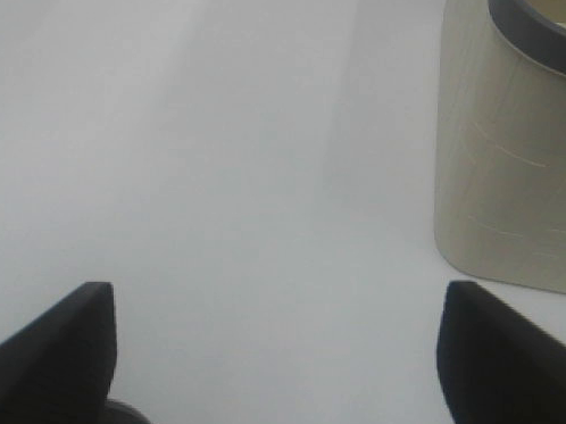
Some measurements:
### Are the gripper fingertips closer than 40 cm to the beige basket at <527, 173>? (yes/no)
Yes

